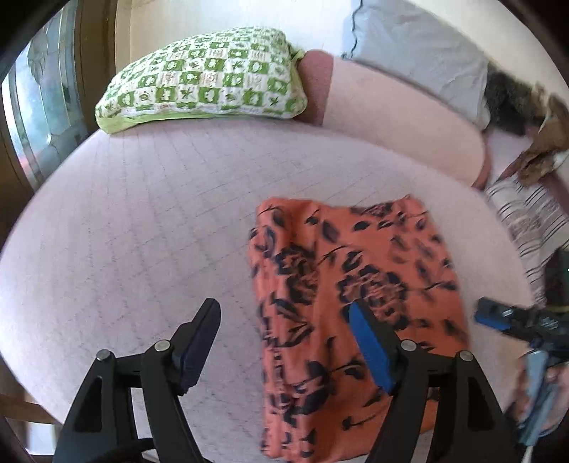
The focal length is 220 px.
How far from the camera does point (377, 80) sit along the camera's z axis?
1.511ft

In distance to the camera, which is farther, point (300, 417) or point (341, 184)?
point (341, 184)

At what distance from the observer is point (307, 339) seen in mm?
143

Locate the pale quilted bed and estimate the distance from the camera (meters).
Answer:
[135, 228], 0.215 meters

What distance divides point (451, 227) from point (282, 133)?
38.5 centimetres

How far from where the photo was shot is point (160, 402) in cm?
4.5

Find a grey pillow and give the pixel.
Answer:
(419, 46)

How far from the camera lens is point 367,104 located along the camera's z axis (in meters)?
0.482

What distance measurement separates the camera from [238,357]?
155mm

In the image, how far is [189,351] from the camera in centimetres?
6.9

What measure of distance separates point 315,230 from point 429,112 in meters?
0.637

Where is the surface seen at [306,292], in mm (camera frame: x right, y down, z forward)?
(19, 39, 171)

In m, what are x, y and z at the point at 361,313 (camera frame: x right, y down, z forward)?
(0.038, 0.034, 0.097)

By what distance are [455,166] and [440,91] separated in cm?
27.9

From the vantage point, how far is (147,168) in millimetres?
284

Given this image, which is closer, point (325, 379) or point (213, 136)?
point (325, 379)

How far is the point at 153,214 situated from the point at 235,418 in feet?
0.760

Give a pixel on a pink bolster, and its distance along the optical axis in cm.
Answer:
(402, 107), 47.9 cm

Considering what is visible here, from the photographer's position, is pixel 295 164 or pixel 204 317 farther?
pixel 295 164

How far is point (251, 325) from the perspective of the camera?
174 mm
